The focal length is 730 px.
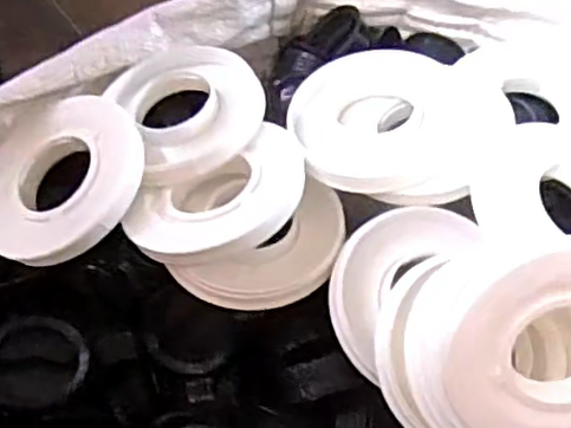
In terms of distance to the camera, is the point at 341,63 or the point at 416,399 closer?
the point at 416,399

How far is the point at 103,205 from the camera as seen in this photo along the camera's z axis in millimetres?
488

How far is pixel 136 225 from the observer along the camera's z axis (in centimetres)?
49.1

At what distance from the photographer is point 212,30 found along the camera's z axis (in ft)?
1.985

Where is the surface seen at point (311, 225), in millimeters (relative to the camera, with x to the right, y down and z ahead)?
(18, 8, 514)

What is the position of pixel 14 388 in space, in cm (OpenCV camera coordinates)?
(-17.7, 11.4, 47.6)

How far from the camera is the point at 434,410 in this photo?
42.5 cm

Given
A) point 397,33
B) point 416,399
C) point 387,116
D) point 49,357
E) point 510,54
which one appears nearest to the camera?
point 416,399

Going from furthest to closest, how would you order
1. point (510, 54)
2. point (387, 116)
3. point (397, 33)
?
point (397, 33) → point (510, 54) → point (387, 116)

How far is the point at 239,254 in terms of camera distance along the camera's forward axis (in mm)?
489

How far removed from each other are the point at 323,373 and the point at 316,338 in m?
0.031

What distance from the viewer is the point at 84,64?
0.543m

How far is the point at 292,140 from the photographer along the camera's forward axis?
0.516 m

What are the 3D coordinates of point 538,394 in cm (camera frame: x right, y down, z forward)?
(13.9, 9.9, 39.7)

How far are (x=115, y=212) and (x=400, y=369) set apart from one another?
214mm

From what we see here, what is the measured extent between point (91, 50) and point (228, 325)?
230 mm

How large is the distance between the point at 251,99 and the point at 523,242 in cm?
22.0

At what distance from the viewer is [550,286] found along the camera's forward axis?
1.225 ft

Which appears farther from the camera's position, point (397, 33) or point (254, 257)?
point (397, 33)

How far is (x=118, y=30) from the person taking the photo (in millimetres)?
561

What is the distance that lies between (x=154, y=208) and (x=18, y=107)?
0.476 feet

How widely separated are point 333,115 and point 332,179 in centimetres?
6.3

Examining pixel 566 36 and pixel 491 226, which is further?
pixel 566 36
